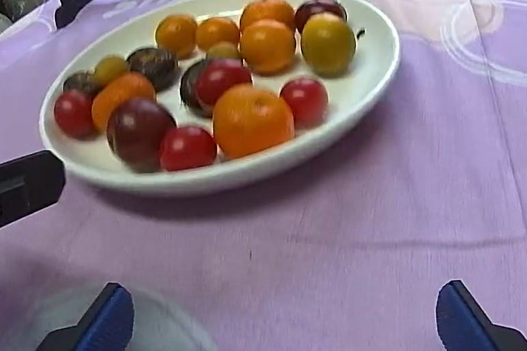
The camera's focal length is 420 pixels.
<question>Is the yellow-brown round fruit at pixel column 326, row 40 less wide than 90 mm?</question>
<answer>Yes</answer>
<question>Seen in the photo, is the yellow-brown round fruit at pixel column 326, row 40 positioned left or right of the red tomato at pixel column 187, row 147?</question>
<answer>Right</answer>
